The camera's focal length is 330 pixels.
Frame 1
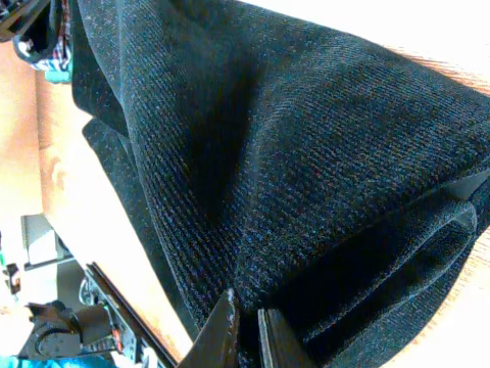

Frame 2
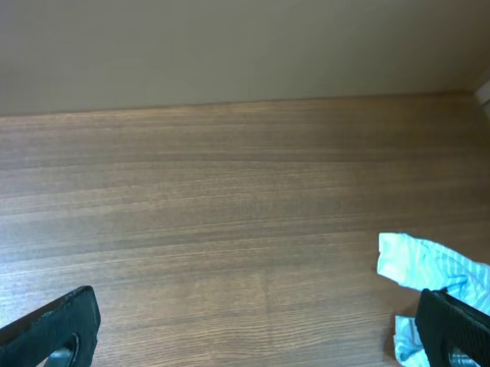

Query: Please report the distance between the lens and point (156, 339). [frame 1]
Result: About 542 millimetres from the camera.
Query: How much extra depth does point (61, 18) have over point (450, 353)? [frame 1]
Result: Roughly 336 millimetres.
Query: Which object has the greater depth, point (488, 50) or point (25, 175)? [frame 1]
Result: Point (25, 175) is farther.
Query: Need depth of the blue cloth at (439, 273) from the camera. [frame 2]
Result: Roughly 450 millimetres from the viewpoint.
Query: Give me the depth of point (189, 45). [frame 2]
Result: Maybe 442 millimetres.
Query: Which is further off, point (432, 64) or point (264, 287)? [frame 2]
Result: That's point (432, 64).
